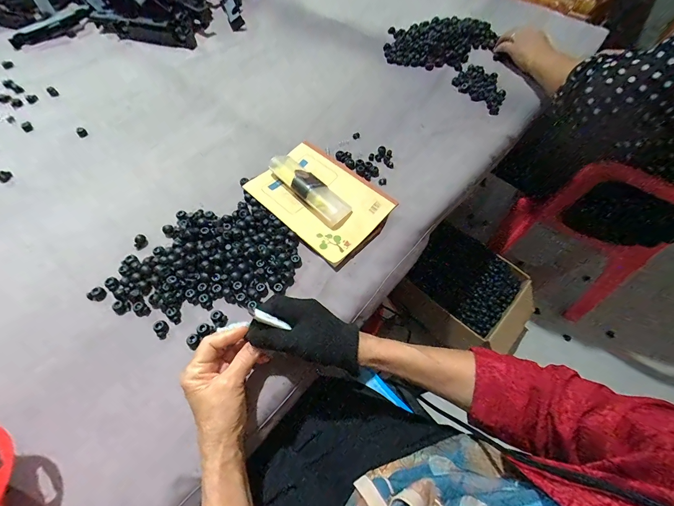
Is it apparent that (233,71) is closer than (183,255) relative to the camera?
No

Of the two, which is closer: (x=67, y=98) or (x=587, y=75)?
(x=587, y=75)

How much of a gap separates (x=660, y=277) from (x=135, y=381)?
4.967 feet

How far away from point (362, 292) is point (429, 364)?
0.426 ft

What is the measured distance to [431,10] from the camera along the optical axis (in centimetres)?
81.1

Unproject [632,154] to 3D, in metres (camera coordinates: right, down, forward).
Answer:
(0.589, -0.196, 0.614)

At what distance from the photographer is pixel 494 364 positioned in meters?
0.337

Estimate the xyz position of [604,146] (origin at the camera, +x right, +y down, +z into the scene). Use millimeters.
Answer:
(522, -209, 601)

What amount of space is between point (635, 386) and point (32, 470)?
1.336 meters

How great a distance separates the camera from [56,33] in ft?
2.585

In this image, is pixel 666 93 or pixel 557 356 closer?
pixel 666 93

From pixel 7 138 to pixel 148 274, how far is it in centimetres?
47.2

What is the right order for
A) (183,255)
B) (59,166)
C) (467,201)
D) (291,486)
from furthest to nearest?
(467,201) → (59,166) → (183,255) → (291,486)

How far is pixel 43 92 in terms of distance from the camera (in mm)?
659

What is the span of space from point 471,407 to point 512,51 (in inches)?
30.37

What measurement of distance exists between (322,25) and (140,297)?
725 millimetres

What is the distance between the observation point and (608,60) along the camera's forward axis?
1.641 feet

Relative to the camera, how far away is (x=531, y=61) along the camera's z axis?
26.87 inches

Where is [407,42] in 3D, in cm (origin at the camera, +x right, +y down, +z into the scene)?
(16.8, -50.3, 73.6)

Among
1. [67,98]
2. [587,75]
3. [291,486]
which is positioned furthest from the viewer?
[67,98]

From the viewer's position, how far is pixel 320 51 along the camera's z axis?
74.4 cm

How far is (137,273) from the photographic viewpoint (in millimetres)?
420

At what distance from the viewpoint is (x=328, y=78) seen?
0.740 m
